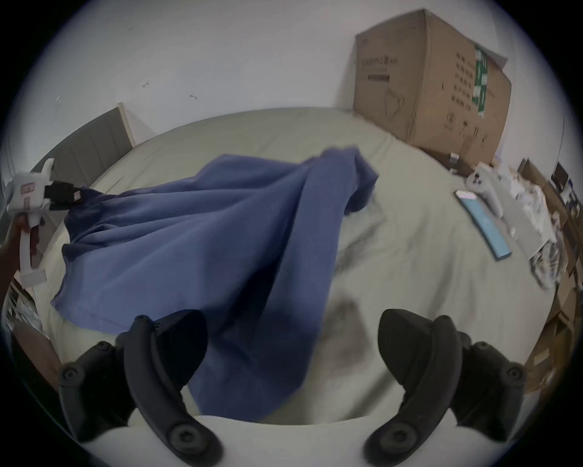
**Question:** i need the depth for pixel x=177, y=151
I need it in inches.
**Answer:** 16.2

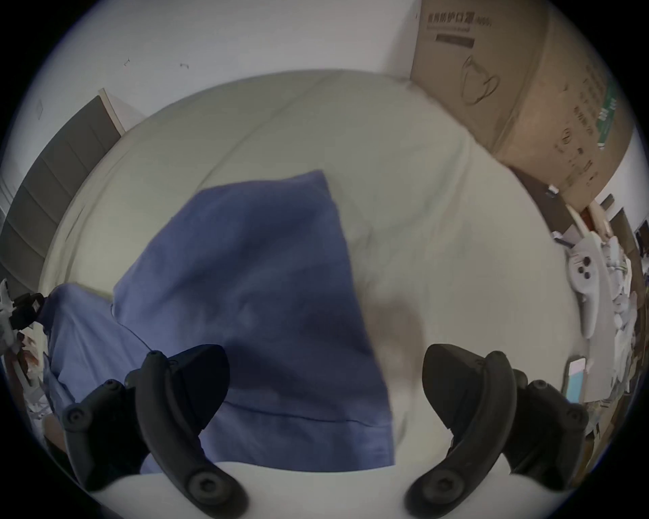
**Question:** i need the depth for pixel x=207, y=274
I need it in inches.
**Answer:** 4.7

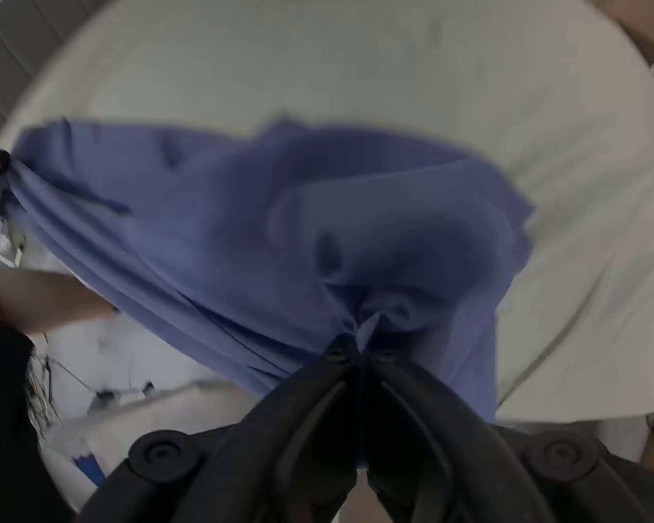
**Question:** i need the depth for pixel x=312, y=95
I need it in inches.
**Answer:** 8.2

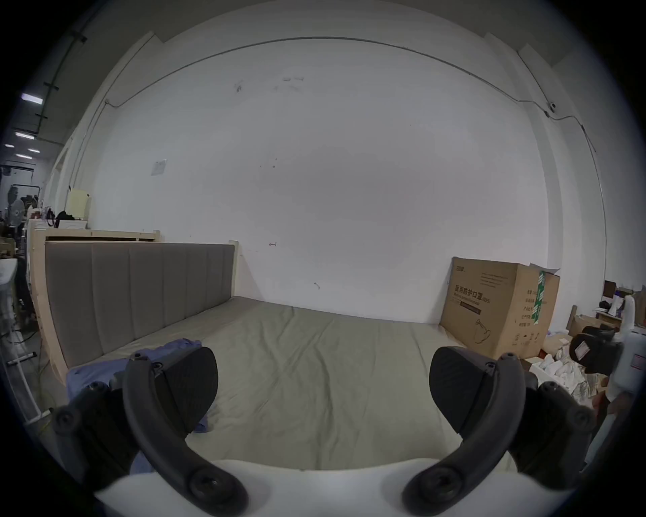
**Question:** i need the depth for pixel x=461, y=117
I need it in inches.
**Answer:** 43.1

